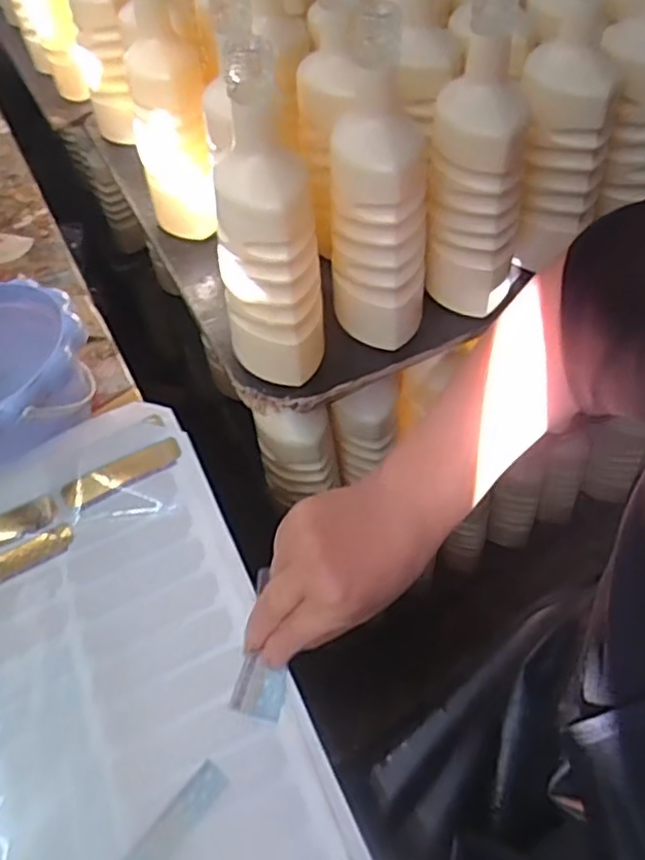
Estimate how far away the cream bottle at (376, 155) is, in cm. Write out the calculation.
Edges: (378, 0), (376, 349)
Real span ≈ 26.2 cm
Span in the image = √((378 - 376)² + (349 - 0)²) = 349 px
Focal length ≈ 690 px
Distance from the camera = focal length · real span / span in the image = 690 · 26.2 / 349 = 51.8 cm
